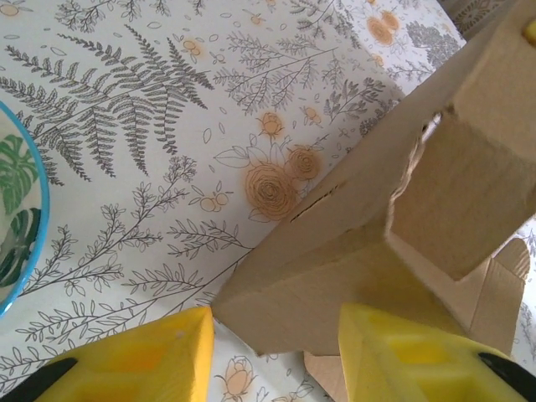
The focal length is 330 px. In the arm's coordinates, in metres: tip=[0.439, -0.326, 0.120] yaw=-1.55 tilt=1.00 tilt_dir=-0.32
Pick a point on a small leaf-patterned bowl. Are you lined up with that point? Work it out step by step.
Small leaf-patterned bowl: pixel (23, 176)
Where the gripper would land, going straight down: (191, 341)
Error right in the picture ≈ -0.082 m
Error up in the picture ≈ 0.051 m
Picture right, in the arm's axes = (cos(yaw), sin(yaw)) = (cos(-1.55), sin(-1.55)) = (0.021, -1.000)
Picture up, in the arm's axes = (-sin(yaw), cos(yaw)) = (1.000, 0.021)
Move = error right × picture right + error up × picture up = -0.082 × (0.021, -1.000) + 0.051 × (1.000, 0.021) = (0.049, 0.083) m
Target = tip + move = (0.439, -0.326) + (0.049, 0.083) = (0.488, -0.243) m
Length of the move = √(0.049² + 0.083²) = 0.096 m
Lined up (within 0.02 m)? 0.096 ≥ 0.02, so no
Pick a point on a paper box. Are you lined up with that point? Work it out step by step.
Paper box: pixel (280, 301)
Where the gripper would land, going straight down: (191, 341)
Error right in the picture ≈ 0.015 m
Error up in the picture ≈ 0.011 m
Picture right, in the arm's axes = (cos(yaw), sin(yaw)) = (cos(-1.55), sin(-1.55)) = (0.021, -1.000)
Picture up, in the arm's axes = (-sin(yaw), cos(yaw)) = (1.000, 0.021)
Move = error right × picture right + error up × picture up = 0.015 × (0.021, -1.000) + 0.011 × (1.000, 0.021) = (0.011, -0.015) m
Target = tip + move = (0.439, -0.326) + (0.011, -0.015) = (0.450, -0.341) m
Length of the move = √(0.011² + (-0.015)²) = 0.019 m
Lined up (within 0.02 m)? 0.019 < 0.02, so yes
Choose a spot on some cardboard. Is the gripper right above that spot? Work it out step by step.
Cardboard: pixel (499, 282)
Where the gripper would land, going straight down: (191, 341)
Error right in the picture ≈ 0.246 m
Error up in the picture ≈ 0.048 m
Picture right, in the arm's axes = (cos(yaw), sin(yaw)) = (cos(-1.55), sin(-1.55)) = (0.021, -1.000)
Picture up, in the arm's axes = (-sin(yaw), cos(yaw)) = (1.000, 0.021)
Move = error right × picture right + error up × picture up = 0.246 × (0.021, -1.000) + 0.048 × (1.000, 0.021) = (0.053, -0.245) m
Target = tip + move = (0.439, -0.326) + (0.053, -0.245) = (0.492, -0.571) m
Length of the move = √(0.053² + (-0.245)²) = 0.251 m
Lined up (within 0.02 m)? 0.251 ≥ 0.02, so no
